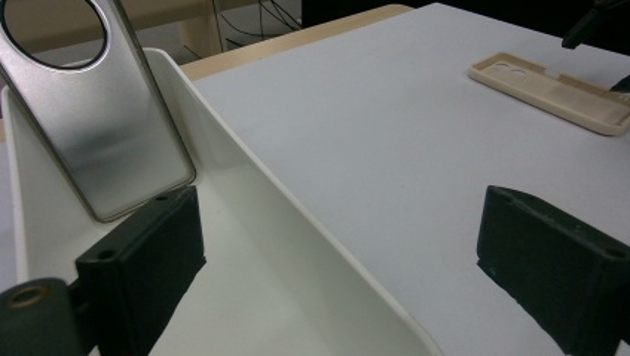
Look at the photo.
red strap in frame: No.
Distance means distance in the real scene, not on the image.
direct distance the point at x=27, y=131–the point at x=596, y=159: 45cm.
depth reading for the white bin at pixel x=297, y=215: 13cm.
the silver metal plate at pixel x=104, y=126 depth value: 22cm.
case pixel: x=549, y=89
